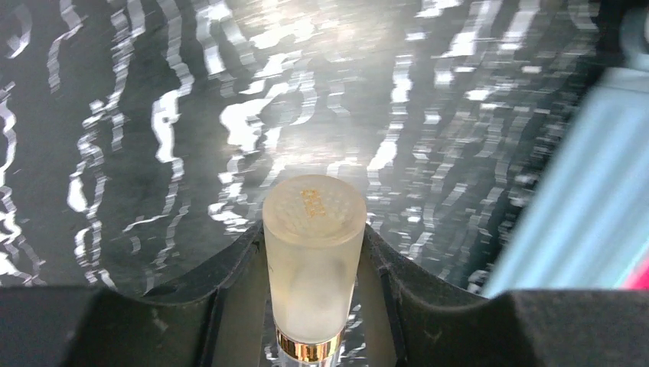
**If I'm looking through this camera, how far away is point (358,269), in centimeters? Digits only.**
12.4

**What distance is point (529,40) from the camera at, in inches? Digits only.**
11.2

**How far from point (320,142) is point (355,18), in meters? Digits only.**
0.096

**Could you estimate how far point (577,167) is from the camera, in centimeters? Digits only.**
31.1

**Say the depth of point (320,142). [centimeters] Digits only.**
27.5

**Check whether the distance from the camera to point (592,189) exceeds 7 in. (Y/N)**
Y

